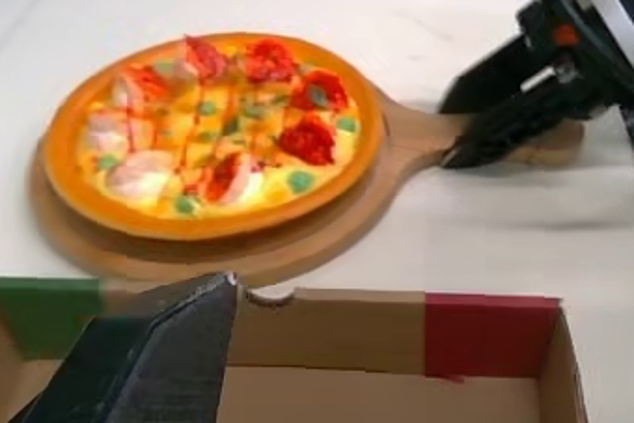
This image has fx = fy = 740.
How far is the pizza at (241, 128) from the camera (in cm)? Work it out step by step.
Actual size: about 14.0 cm
Edge pixels: (77, 128), (364, 128)
Apparent size = 364 - 77 = 287 px
Depth = focal length * actual size / apparent size = 740 * 14.0 / 287 = 36.1 cm
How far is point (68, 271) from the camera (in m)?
0.330
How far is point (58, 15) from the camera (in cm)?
48.8
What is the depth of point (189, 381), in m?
0.081
